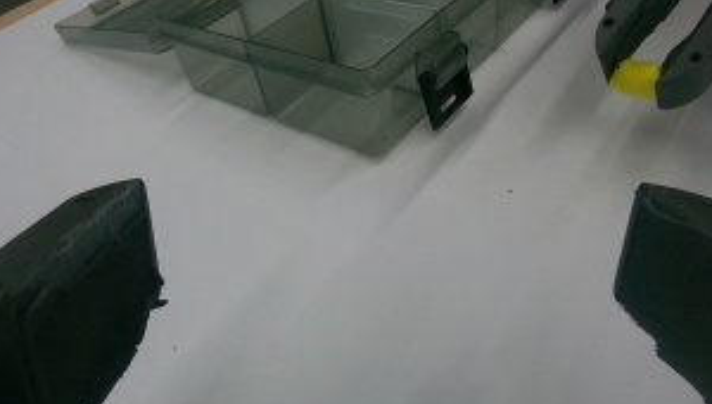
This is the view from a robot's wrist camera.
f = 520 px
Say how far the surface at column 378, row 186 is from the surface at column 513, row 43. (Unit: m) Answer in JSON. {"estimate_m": 0.116}
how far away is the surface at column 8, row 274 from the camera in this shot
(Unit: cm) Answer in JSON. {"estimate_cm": 6.7}
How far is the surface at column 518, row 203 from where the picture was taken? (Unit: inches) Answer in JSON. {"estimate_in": 7.2}
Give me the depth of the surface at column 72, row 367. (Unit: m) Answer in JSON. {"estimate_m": 0.072}
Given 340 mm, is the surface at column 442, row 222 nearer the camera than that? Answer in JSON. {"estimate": true}
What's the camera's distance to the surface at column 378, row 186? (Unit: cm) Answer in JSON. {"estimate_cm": 20.1}
